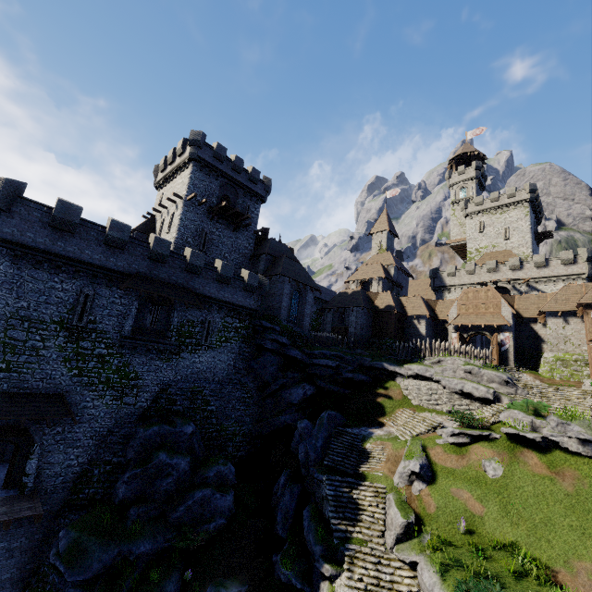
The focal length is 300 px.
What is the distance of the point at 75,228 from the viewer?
19.2 m

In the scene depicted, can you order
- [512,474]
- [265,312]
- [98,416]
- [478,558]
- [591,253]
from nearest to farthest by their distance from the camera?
[478,558] → [512,474] → [98,416] → [265,312] → [591,253]

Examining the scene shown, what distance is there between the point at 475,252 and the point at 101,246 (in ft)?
193

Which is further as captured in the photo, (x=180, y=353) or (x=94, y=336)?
(x=180, y=353)

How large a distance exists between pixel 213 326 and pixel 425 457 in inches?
760

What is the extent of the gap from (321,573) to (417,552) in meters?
5.00

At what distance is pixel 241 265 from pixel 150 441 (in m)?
21.3

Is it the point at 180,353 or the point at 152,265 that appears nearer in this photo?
the point at 152,265

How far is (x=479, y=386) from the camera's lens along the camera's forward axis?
1004 inches

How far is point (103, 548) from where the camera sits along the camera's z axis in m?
15.7

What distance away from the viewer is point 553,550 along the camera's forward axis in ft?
44.9

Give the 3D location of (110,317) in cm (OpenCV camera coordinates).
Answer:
(-1313, 154, 2095)

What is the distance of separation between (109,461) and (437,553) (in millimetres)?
20009

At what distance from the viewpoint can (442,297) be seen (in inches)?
2064

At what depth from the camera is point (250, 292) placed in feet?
96.4

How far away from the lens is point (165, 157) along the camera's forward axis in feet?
122

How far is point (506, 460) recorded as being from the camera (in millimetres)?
18156

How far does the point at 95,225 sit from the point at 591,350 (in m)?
40.5

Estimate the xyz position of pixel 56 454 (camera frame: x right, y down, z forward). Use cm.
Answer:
(-1482, 983, 1834)

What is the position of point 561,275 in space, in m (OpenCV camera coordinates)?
(37.27, -2.93, 41.62)

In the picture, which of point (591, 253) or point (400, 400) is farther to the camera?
point (591, 253)

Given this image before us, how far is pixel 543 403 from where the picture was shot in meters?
19.1

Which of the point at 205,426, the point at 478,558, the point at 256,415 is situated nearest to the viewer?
the point at 478,558
